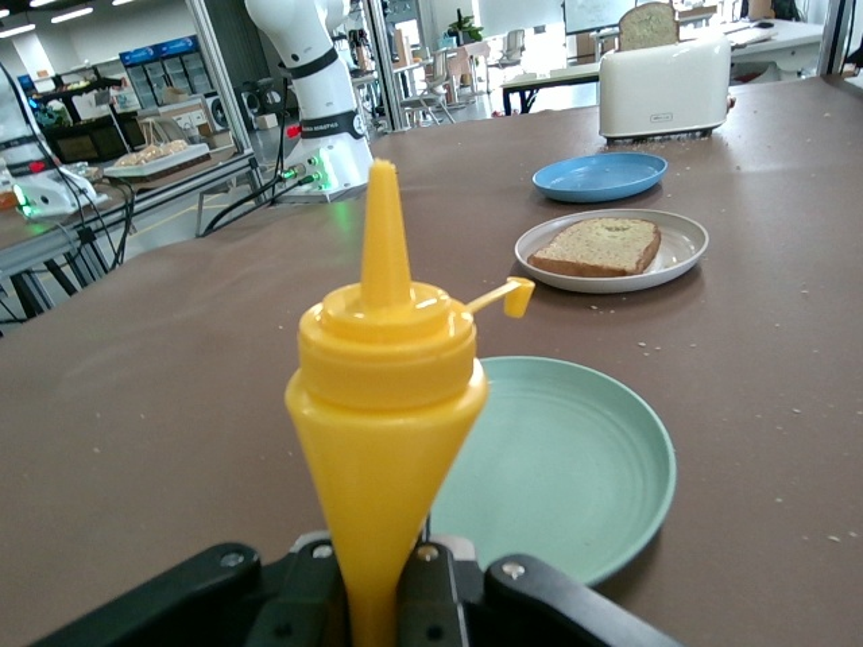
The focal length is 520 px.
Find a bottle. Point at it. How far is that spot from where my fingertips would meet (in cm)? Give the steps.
Where the fingertips would meet: at (400, 515), depth ≈ 16.4 cm
Bottle: at (384, 391), depth ≈ 9.5 cm
Ahead = object depth - fingertip depth = 9.5 - 16.4 = -6.9 cm
Right of the fingertips ≈ 0.2 cm
Down from the fingertips ≈ -4.8 cm
Straight-line distance = sqrt(ahead^2 + right^2 + down^2) = sqrt((-6.9)^2 + 0.2^2 + (-4.8)^2) = 8.4 cm
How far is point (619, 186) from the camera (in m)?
0.72
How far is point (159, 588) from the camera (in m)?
0.10
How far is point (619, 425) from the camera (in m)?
0.33
